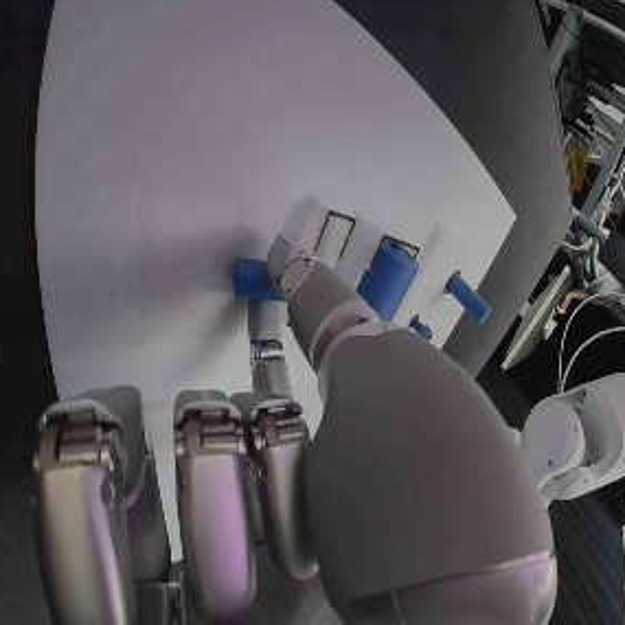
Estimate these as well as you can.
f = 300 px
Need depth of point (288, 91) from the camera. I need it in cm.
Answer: About 10.7 cm
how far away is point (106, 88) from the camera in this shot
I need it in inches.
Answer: About 2.8 in
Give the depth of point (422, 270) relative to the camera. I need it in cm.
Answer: About 22.3 cm
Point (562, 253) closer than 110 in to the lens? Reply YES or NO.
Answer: YES
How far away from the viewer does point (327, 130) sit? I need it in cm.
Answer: About 12.6 cm
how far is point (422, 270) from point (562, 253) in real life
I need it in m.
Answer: About 1.805 m
